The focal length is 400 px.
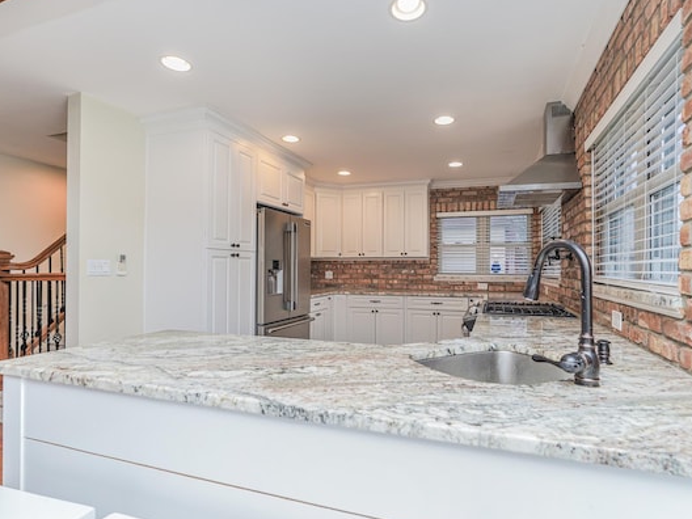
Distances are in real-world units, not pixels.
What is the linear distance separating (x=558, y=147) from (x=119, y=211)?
10.9 feet

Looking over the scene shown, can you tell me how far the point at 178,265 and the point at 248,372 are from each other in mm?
2421

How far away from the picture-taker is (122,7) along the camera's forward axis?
192cm

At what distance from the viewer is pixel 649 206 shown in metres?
1.56

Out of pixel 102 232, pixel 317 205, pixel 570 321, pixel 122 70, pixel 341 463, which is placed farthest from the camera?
pixel 317 205

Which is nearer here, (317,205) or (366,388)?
(366,388)

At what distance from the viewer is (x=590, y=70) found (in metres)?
2.21

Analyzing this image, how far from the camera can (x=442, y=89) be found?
264 cm

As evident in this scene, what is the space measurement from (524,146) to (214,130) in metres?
2.83

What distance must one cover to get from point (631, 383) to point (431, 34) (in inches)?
73.4

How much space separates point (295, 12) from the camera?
1911 millimetres

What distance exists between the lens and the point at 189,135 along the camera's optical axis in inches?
125

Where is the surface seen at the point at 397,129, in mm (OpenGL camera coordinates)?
(452, 1120, -3403)

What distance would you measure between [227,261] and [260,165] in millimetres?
1003

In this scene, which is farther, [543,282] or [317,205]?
[317,205]

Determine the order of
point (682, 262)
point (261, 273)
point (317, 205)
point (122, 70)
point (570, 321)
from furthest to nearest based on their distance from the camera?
1. point (317, 205)
2. point (261, 273)
3. point (122, 70)
4. point (570, 321)
5. point (682, 262)

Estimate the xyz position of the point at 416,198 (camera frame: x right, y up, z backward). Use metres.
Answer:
(0.96, 0.82, -5.32)

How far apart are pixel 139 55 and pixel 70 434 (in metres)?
2.10

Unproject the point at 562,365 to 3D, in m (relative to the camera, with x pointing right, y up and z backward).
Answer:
(0.50, -0.24, -0.89)

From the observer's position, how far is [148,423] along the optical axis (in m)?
1.00

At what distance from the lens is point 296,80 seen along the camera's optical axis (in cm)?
259

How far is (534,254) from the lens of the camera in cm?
511

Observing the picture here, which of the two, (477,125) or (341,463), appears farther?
(477,125)
